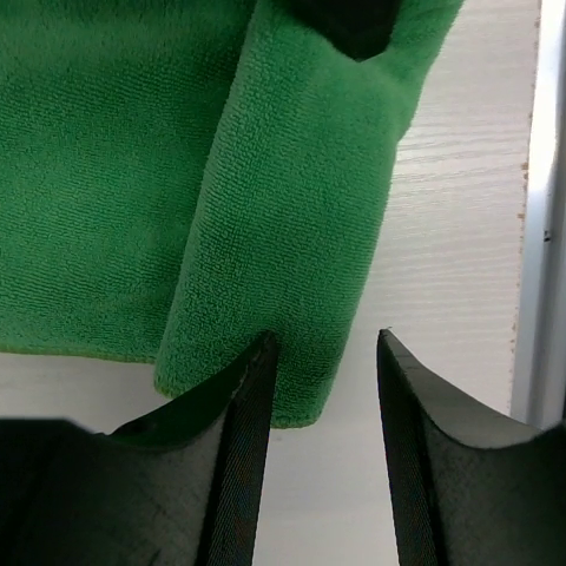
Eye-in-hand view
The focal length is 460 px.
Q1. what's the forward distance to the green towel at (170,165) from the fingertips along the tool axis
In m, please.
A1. ~0.047 m

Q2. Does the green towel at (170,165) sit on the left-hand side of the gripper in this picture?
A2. Yes

